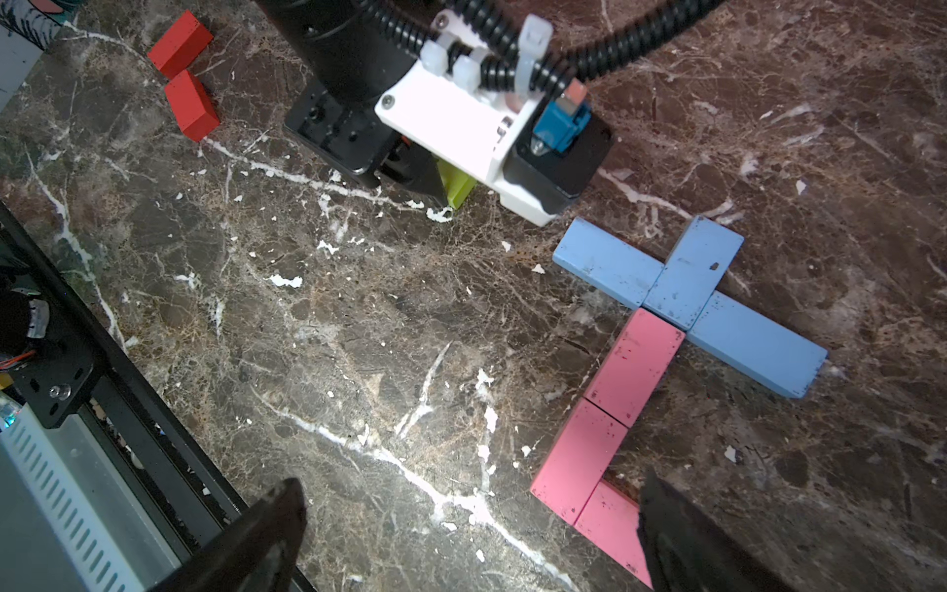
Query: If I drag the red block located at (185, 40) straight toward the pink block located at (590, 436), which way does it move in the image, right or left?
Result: Right.
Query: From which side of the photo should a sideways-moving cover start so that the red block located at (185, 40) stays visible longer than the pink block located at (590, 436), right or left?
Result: Right.
